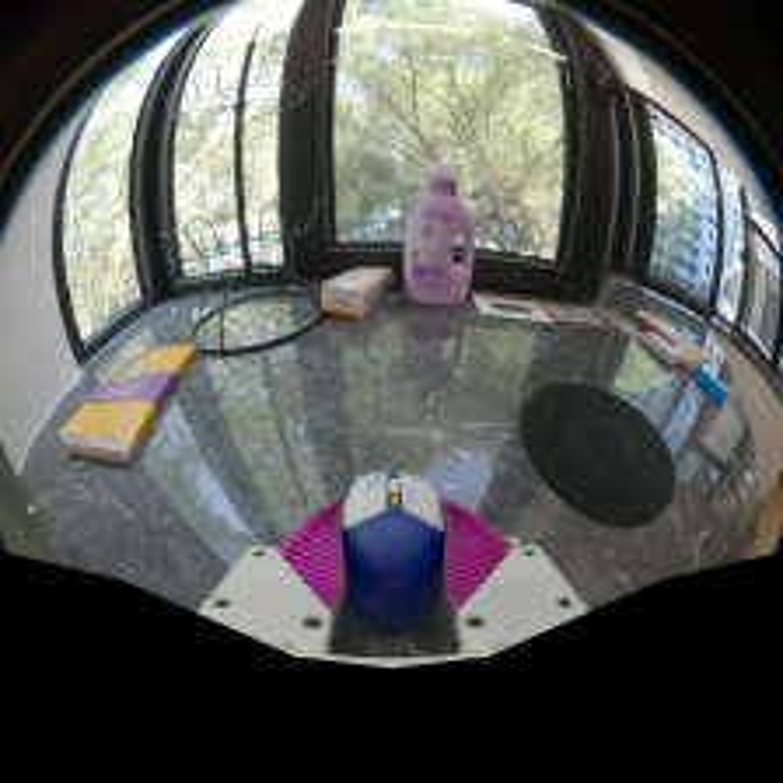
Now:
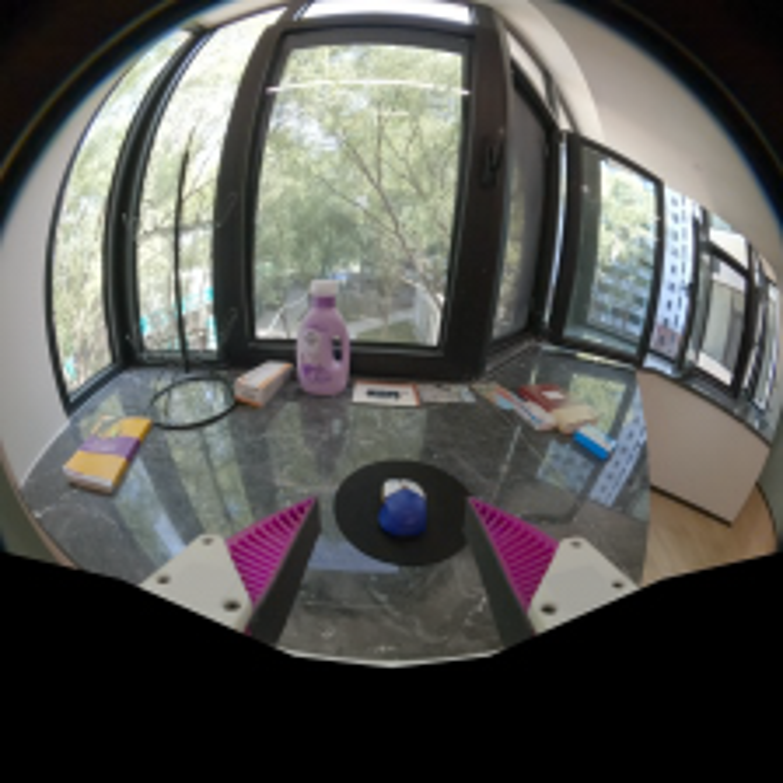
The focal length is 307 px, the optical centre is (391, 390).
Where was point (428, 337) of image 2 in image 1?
[540, 252]
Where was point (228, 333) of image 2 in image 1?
[305, 234]
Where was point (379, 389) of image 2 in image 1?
[503, 303]
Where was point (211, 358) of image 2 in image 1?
[276, 272]
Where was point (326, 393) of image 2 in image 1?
[444, 302]
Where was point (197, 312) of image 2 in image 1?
[256, 219]
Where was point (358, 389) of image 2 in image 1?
[479, 301]
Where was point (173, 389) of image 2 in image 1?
[225, 310]
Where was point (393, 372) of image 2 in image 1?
[512, 286]
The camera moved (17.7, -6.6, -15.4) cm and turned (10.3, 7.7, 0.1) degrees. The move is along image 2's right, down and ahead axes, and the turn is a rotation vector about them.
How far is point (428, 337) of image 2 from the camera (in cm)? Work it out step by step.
In image 1: (540, 252)
Lens distortion: too large to triangulate
Depth ≈ 86.4 cm
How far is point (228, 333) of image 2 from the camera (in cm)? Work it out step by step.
In image 1: (305, 234)
Lens distortion: too large to triangulate
Depth ≈ 75.6 cm
